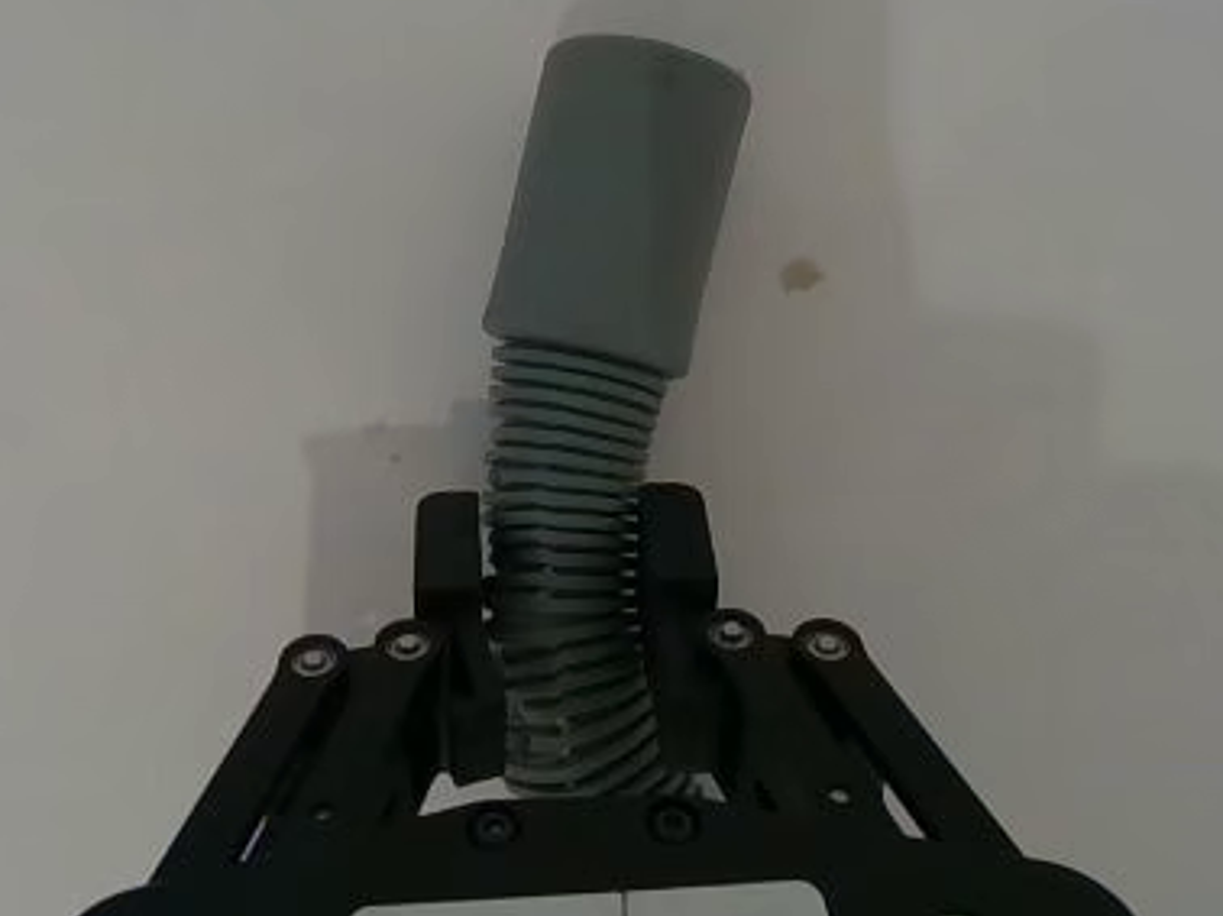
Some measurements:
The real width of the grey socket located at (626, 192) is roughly 3 centimetres.
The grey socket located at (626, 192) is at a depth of 17 centimetres.
